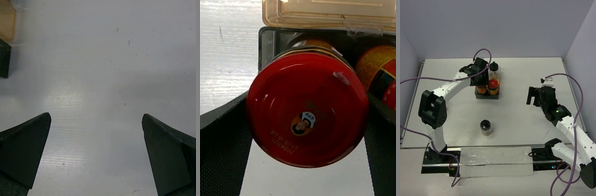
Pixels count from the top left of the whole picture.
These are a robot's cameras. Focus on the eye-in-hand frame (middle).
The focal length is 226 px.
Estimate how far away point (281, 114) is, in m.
0.109
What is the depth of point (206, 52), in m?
0.248
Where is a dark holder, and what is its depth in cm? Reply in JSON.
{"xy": [271, 40], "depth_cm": 19.2}
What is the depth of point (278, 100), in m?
0.108
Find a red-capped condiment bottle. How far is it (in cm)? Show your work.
Location: (307, 108)
Opposite edges: (246, 108), (368, 108)
Size in pixels = 368 - 246 = 122 px
True size ≈ 6.0 cm
Distance = focal length × true size / size in pixels = 226 × 6.0 / 122 = 11.1 cm
